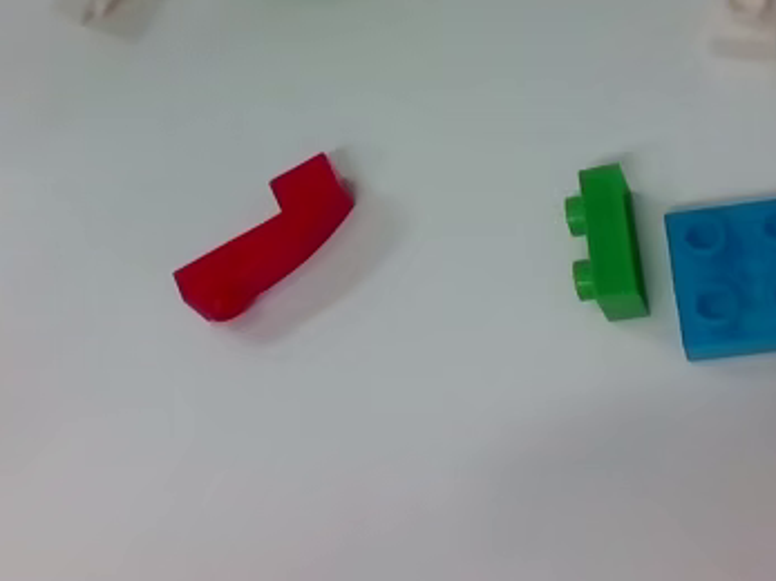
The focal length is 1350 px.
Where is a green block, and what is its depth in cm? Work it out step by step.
Position in the image: (611, 237)
Opposite edges: (591, 168), (615, 320)
Size in the image = √((615 − 591)² + (320 − 168)²) = 154 px
True size ≈ 3.5 cm
Distance = focal length × true size ÷ size in the image = 1350 × 3.5 ÷ 154 = 30.7 cm
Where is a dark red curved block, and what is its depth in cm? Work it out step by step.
Position in the image: (267, 237)
Opposite edges: (195, 309), (339, 175)
Size in the image = √((339 − 195)² + (309 − 175)²) = 197 px
True size ≈ 4.8 cm
Distance = focal length × true size ÷ size in the image = 1350 × 4.8 ÷ 197 = 32.9 cm
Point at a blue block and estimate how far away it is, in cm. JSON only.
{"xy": [752, 275], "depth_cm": 29.0}
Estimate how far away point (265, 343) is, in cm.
33.4
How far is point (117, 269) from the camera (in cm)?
36.0
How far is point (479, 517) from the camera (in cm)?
29.7
